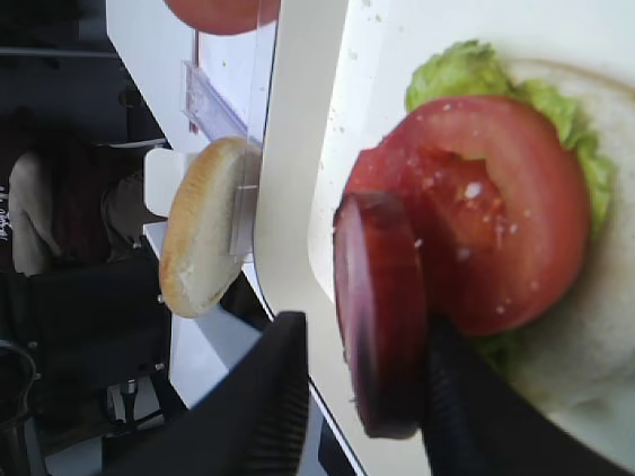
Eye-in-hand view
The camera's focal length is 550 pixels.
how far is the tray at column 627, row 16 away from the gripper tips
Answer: Around 9.2 centimetres to the tray at column 627, row 16.
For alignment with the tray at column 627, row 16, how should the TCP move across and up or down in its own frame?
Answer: It's 5.6 centimetres to the right and 6.8 centimetres up.
